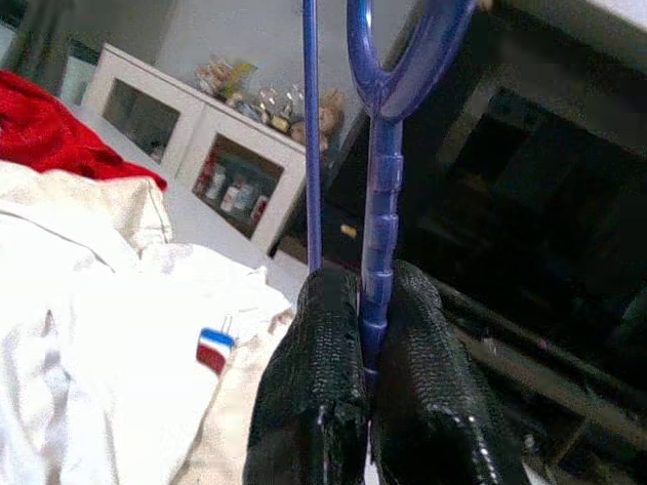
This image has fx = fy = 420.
**Question:** From the viewpoint of this shot, is point (260,205) under 64 cm away? Answer yes or no.
**Answer:** no

**Question:** From the viewpoint of this shot, is point (329,359) under 20 cm away? Answer yes or no.
**Answer:** yes

**Question:** From the viewpoint of this shot, is point (105,213) under 80 cm away? Answer yes or no.
**Answer:** yes

**Question:** From the viewpoint of this shot, is point (202,337) under 89 cm away? Answer yes or no.
**Answer:** yes

